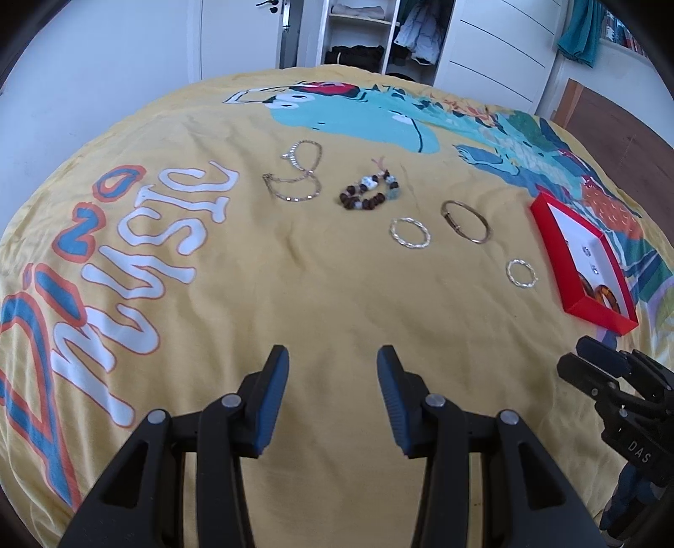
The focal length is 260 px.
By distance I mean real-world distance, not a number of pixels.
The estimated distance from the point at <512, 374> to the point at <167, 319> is 10.3 inches.
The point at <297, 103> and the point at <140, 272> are 18.7 inches apart.
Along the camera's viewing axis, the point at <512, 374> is 6.4 inches out.
